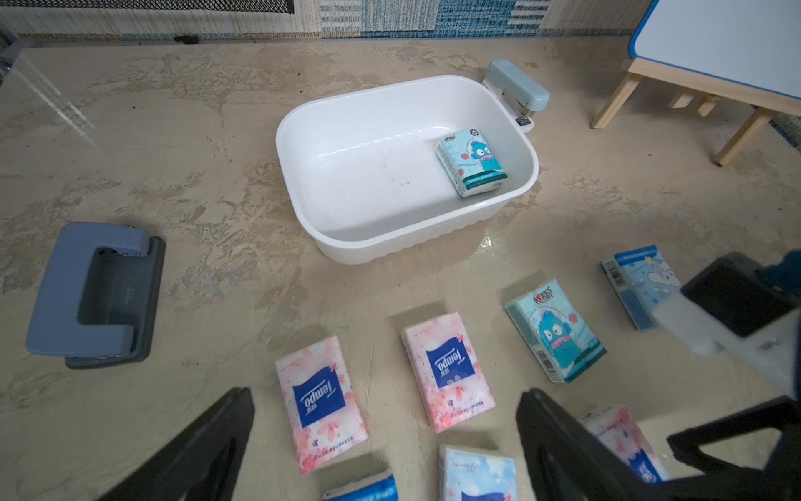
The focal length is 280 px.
[request] gripper aperture needed for the pocket tissues? (in millimeters) Tell me briefly.
[reply] About 51 millimetres.
[request] Give me the depth of the pocket tissues. (in millimeters) Tell me briefly.
[reply] Approximately 220 millimetres.
